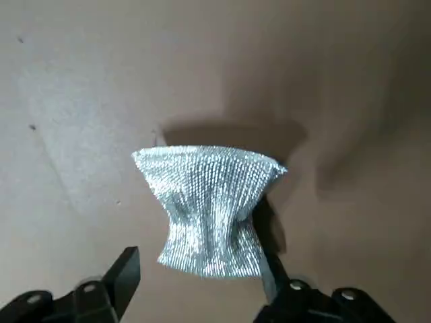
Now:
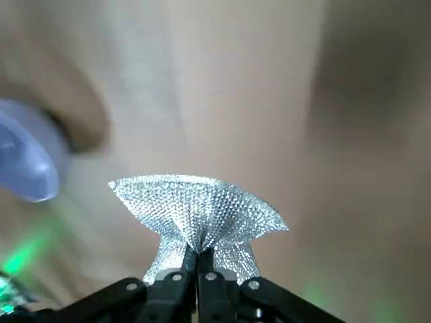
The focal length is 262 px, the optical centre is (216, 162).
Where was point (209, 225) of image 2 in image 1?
moved
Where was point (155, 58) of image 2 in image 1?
out of view
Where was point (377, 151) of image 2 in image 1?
[145, 256]
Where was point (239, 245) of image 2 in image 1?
moved
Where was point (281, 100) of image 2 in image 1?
[22, 213]
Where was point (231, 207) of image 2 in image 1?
moved
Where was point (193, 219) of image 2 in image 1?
moved
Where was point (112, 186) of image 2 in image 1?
moved
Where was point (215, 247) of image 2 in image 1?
moved
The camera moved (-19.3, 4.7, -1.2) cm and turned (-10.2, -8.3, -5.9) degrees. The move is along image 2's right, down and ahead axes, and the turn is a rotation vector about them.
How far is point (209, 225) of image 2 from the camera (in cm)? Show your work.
In image 1: it moved, so can't triangulate
Depth by eye ≈ 13.2 cm
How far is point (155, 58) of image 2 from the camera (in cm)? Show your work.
In image 1: out of view, so can't triangulate
Depth by eye ≈ 25.8 cm
